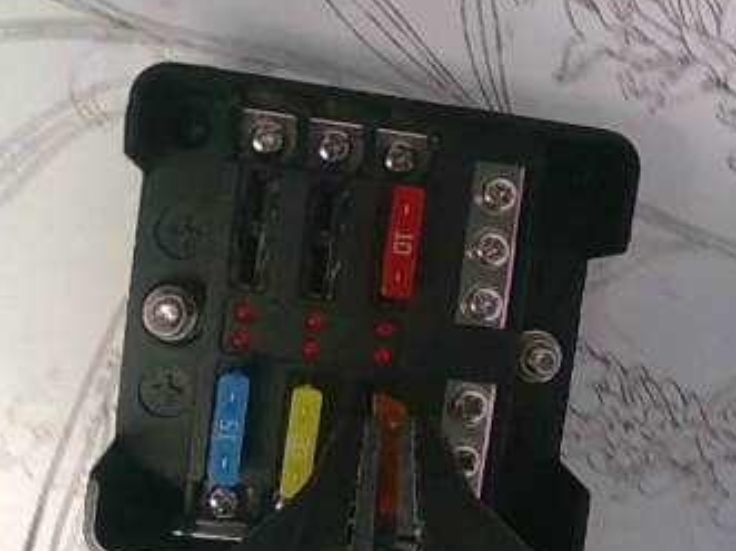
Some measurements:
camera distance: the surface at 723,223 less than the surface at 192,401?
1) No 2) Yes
1
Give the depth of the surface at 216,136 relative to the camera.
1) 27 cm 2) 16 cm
2
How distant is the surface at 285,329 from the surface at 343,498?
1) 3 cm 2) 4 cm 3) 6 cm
3
